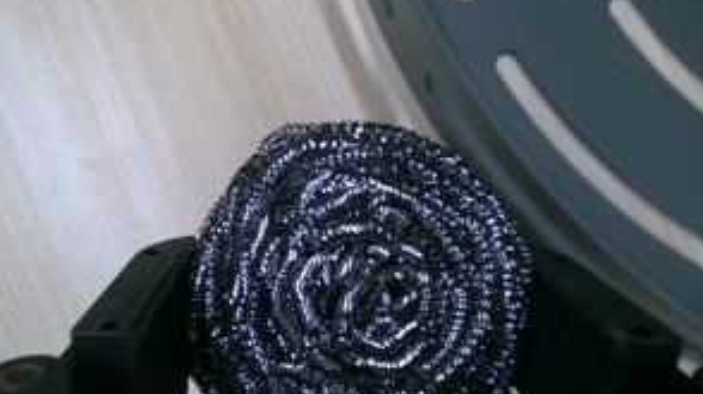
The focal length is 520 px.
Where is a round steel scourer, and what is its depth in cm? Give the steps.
Position in the image: (364, 268)
Edge pixels: (194, 278), (524, 320)
Size in pixels = sqrt((524 - 194)^2 + (320 - 278)^2) = 333 px
Physical size ≈ 5.2 cm
Depth = focal length * physical size / size in pixels = 520 * 5.2 / 333 = 8.1 cm
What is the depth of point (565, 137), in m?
0.17
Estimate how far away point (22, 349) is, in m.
0.17
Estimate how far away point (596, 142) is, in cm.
16.5
